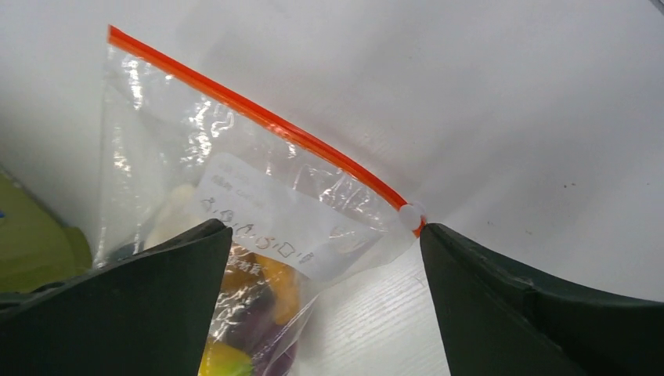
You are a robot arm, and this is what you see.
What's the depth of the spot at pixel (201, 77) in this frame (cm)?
24.1 centimeters
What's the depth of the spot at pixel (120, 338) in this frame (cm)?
7.4 centimeters
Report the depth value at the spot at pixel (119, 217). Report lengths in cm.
37.1 centimeters
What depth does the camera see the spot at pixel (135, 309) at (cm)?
7.9 centimeters
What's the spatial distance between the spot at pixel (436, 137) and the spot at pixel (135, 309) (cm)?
25.5 centimeters
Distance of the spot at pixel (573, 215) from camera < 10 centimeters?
no
